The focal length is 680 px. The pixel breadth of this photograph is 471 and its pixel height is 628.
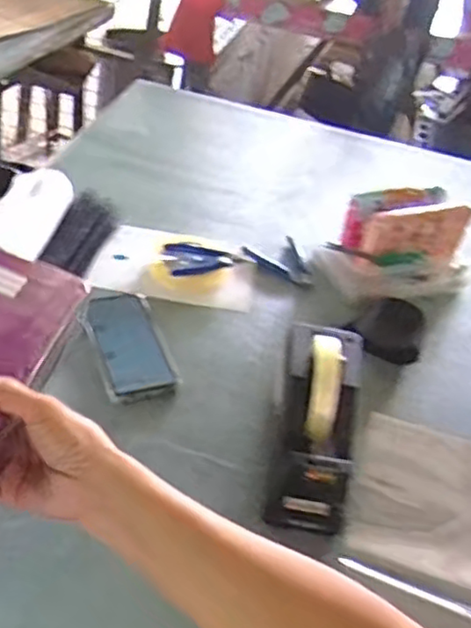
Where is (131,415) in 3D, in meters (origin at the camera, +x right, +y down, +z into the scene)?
(-0.110, 0.107, 0.713)

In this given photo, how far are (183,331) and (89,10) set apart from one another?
5.444 feet

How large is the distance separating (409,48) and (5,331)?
6.132 ft

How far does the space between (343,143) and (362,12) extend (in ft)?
3.237

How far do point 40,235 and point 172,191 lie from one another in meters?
0.357

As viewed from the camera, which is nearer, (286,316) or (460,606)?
(460,606)

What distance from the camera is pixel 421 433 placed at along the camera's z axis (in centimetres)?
76.3

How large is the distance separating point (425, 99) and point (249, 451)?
7.571 feet

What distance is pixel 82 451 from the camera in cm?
42.4

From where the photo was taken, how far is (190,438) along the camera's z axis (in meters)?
0.712

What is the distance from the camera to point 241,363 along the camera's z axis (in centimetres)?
81.6

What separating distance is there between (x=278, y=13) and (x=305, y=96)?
1.651ft

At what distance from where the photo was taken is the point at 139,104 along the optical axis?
1.460 m

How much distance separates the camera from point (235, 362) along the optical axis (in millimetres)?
814

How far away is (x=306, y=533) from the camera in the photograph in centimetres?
62.5

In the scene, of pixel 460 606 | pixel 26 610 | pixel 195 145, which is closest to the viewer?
pixel 26 610

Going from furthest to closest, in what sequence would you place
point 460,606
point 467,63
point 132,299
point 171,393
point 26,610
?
point 467,63 > point 132,299 > point 171,393 > point 460,606 > point 26,610

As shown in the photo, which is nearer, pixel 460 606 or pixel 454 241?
pixel 460 606

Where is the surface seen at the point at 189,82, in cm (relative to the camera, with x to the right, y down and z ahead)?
(-17.3, -86.5, 258.2)

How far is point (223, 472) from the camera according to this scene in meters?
0.684

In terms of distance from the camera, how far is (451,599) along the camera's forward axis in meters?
0.616

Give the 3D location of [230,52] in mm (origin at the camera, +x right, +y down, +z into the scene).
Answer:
(-20, -1034, 2742)

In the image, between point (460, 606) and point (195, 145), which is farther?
point (195, 145)
